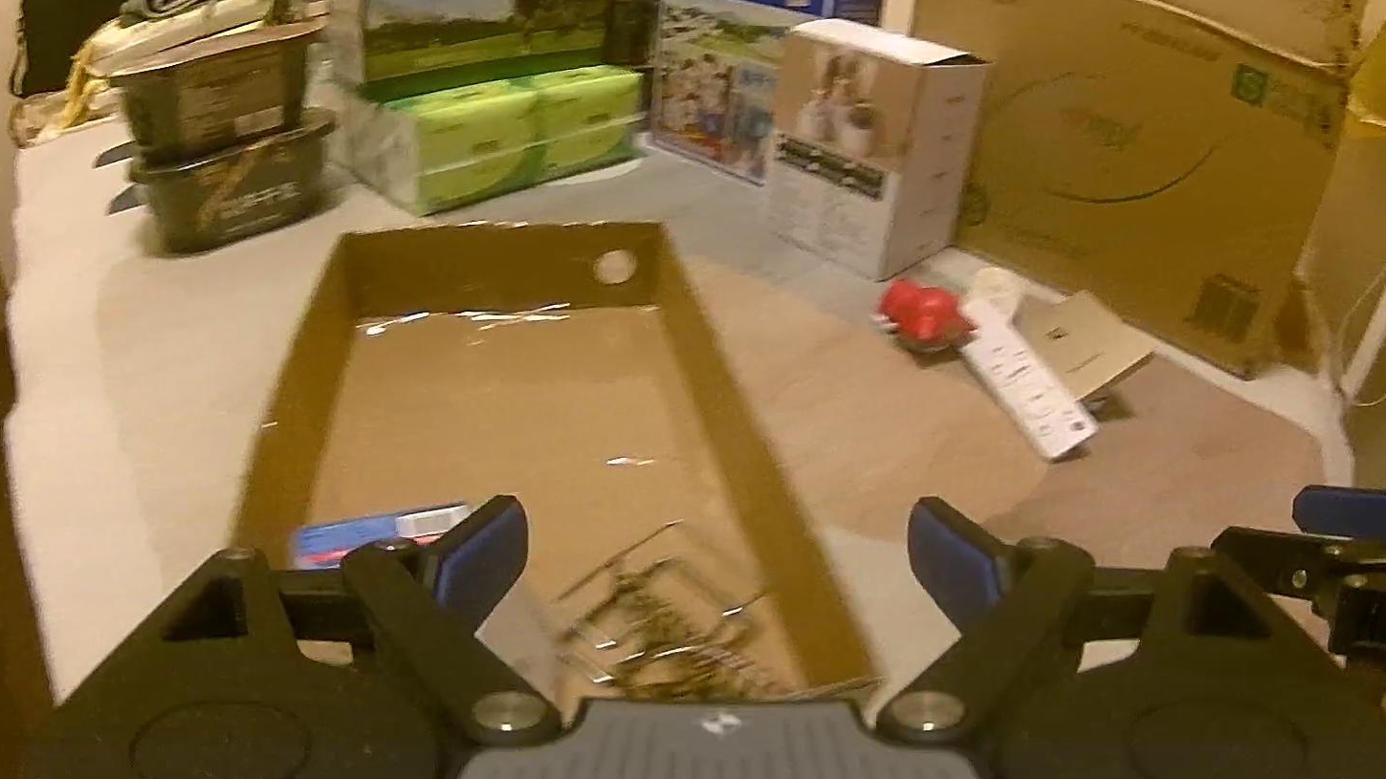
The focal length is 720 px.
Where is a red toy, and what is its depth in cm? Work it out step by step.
Pixel: (927, 320)
Opposite edges: (899, 340), (947, 291)
Apparent size = √((947 − 899)² + (340 − 291)²) = 69 px
True size ≈ 4.8 cm
Distance = focal length × true size ÷ apparent size = 720 × 4.8 ÷ 69 = 50.1 cm
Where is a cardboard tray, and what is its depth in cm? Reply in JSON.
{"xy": [544, 363], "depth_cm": 42.1}
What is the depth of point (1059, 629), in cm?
7.4
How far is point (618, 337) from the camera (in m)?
0.45
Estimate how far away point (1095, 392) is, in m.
0.41
